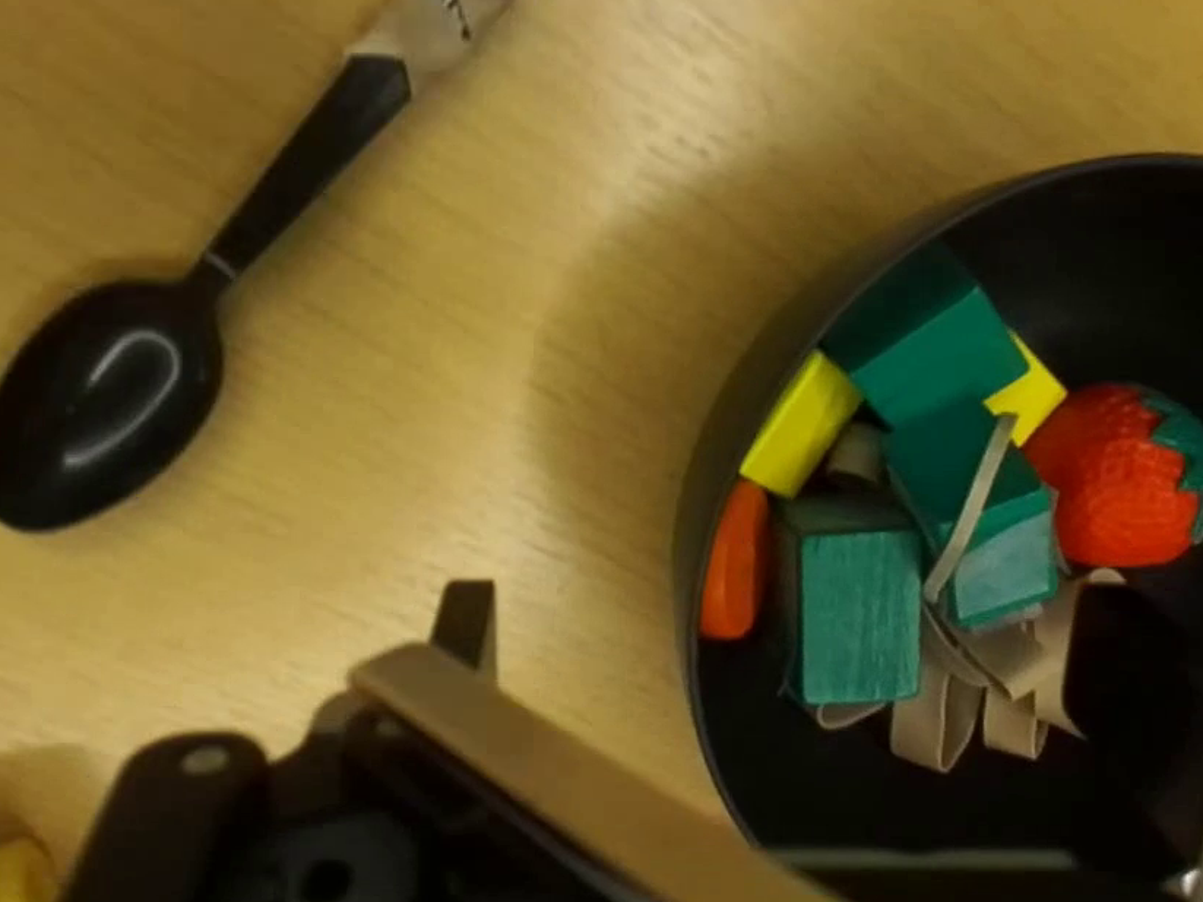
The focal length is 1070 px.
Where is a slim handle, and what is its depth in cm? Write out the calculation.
Location: (369, 94)
Opposite edges: (224, 285), (394, 59)
Apparent size = √((394 - 224)² + (285 - 59)²) = 283 px
Physical size ≈ 5.6 cm
Distance = focal length · physical size / apparent size = 1070 · 5.6 / 283 = 21.2 cm
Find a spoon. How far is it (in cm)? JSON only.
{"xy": [108, 383], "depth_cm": 21.1}
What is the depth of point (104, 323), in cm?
20.9
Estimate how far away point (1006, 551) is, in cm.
22.2
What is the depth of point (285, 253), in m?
0.228
